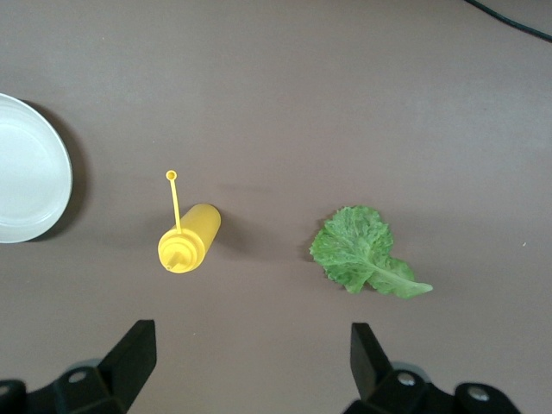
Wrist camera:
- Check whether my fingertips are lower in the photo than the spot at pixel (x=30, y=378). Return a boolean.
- False
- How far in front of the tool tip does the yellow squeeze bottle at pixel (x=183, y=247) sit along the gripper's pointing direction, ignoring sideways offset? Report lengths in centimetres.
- 16.2 centimetres
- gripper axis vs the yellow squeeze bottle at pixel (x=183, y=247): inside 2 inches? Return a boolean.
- False
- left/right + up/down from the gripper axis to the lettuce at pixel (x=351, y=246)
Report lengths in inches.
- 4.5 inches right / 1.1 inches down
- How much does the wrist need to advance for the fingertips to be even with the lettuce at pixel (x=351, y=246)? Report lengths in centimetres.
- 29.5 centimetres
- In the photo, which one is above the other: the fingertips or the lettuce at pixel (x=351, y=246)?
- The lettuce at pixel (x=351, y=246)
